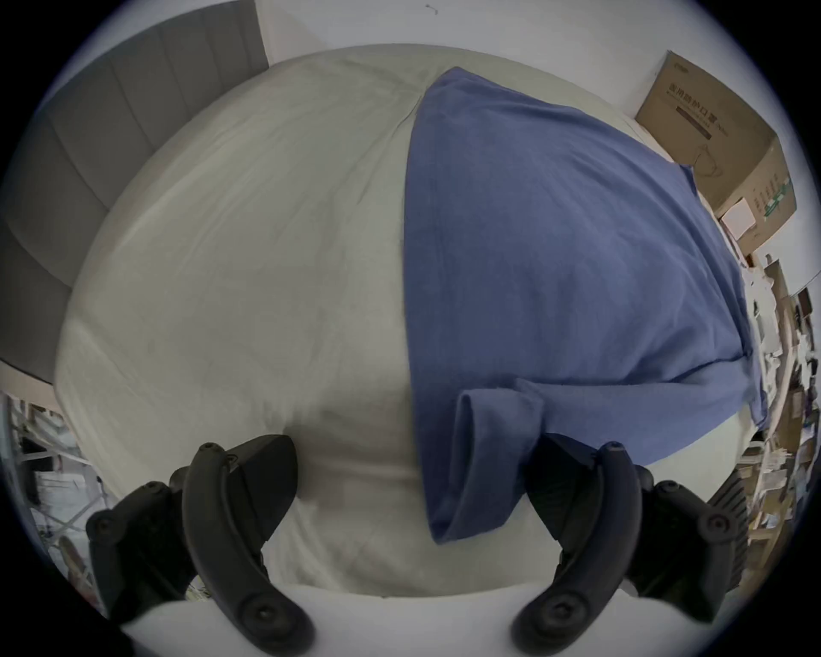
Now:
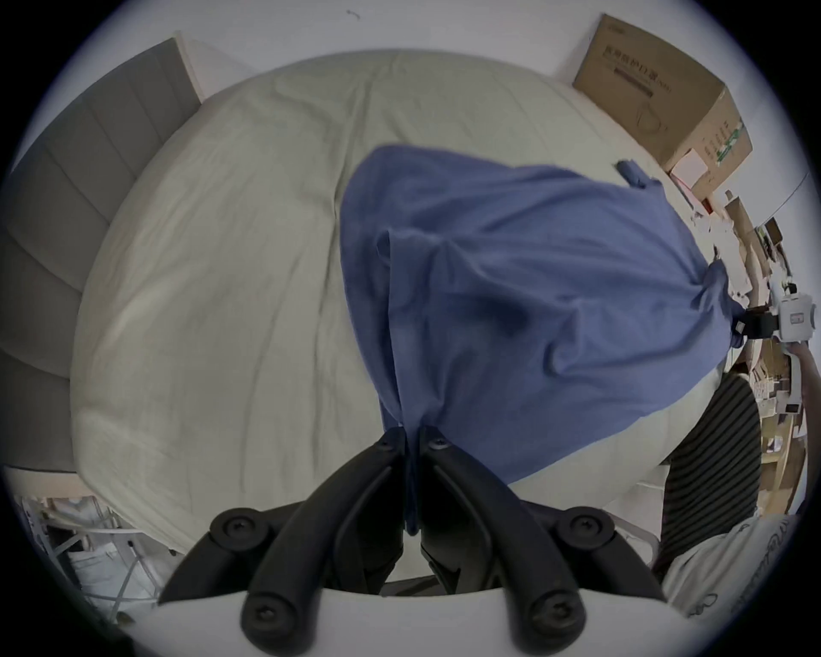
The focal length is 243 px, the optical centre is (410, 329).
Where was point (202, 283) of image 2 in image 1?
[223, 192]
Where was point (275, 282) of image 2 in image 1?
[309, 192]
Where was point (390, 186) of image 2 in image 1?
[468, 131]
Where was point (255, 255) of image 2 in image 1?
[294, 167]
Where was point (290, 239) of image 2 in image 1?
[341, 156]
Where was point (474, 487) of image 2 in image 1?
on the gripper
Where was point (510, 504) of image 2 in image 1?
on the gripper
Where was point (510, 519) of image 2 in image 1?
on the gripper
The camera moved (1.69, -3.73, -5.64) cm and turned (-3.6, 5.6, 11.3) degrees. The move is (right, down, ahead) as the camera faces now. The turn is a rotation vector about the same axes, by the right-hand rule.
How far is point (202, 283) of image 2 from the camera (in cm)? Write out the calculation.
Same point in image 1: (223, 192)
Lens distortion: too large to triangulate
Depth by eye: about 16.1 cm
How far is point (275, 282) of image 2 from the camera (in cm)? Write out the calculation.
Same point in image 1: (309, 192)
Lens distortion: too large to triangulate
Depth by eye: about 16.4 cm
